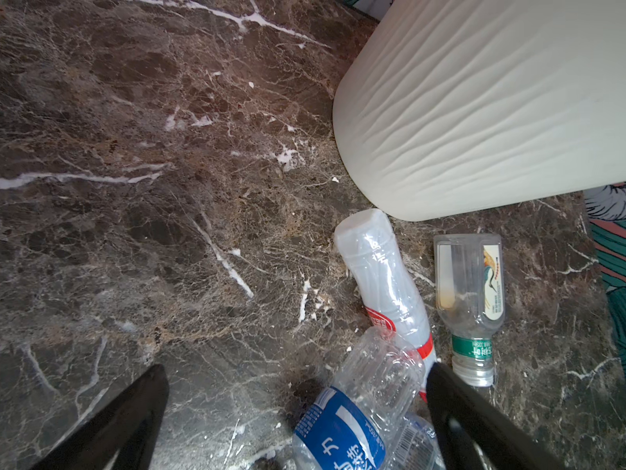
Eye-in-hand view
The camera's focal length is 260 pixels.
- What is the lateral distance, with direction, from the gripper tips to the blue-labelled bottle near <354, 422> in mm?
- Just about 45mm right.
- Give the depth of the blue-labelled bottle near <354, 422> relative to the camera. I need it in mm.
- It's 200mm away.
- how far up or down should you move the gripper, in its own frame, to line up on the blue-labelled bottle near <354, 422> in mm?
- It's 126mm down.
